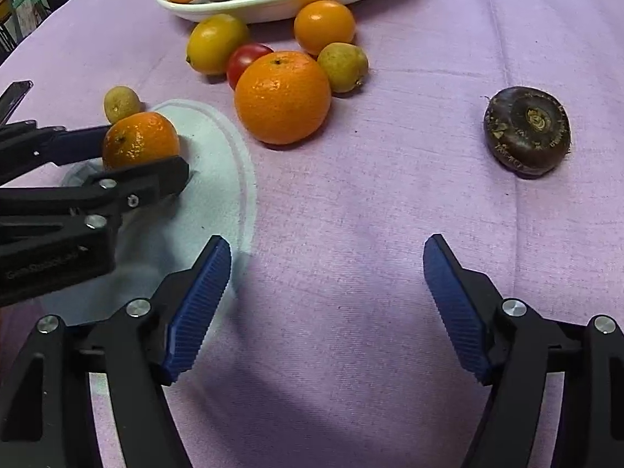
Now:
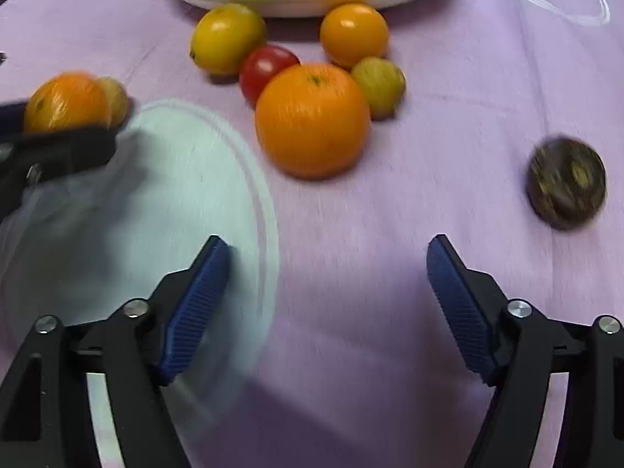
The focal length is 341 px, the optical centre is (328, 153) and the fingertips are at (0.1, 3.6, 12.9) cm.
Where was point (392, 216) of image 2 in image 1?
[354, 171]
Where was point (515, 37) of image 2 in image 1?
[482, 10]
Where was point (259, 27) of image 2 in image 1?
[241, 31]
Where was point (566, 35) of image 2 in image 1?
[537, 2]
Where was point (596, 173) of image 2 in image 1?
[555, 117]
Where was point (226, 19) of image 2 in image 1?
[212, 27]
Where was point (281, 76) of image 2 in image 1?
[254, 64]
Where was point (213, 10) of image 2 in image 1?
[203, 21]
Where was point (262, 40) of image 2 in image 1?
[245, 41]
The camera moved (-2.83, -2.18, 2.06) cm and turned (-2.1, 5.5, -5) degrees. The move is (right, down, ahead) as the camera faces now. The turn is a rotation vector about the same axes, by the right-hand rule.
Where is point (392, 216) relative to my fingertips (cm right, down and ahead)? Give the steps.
Same point in image 1: (354, 171)
Lens distortion: small
With the camera's turn undone = (354, 171) rotated by (2.1, -5.5, 5) degrees = (320, 159)
Disparity in x = 320 - 392 = -72 px
Pixels from centre = 320 - 328 = -8 px
Depth = (focal length · move right - pixels from centre · move ahead) / disparity = (341 · (-2.83) - (-8) · 2.06) / (-72) = (-965.03 - (-16.48)) / (-72) = -948.55 / (-72) = 13.2 cm
Right of the camera = (x - centre x) · depth / focal length = (392 - 328) · 13.2 / 341 = 2.5 cm
Down from the camera = (y - centre y) · depth / focal length = (216 - 153) · 13.2 / 341 = 2.4 cm
Offset = (right, down, depth) - fingertips = (2.5, 2.4, 13.2) - (0.1, 3.6, 12.9) = (2.4, -1.2, 0.3) cm
Would the fingertips close on that exact spot? maybe
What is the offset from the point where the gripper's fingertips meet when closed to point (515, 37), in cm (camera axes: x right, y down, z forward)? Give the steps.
Same point in image 1: (482, 10)
Lens distortion: too large to triangulate
Depth by eye ≈ 19.9 cm
Right of the camera ≈ 12.9 cm
Down from the camera ≈ -8.0 cm
Offset = (right, down, depth) - fingertips = (12.9, -8.0, 19.9) - (0.1, 3.6, 12.9) = (12.8, -11.6, 7.0) cm
Would the fingertips close on that exact spot? no
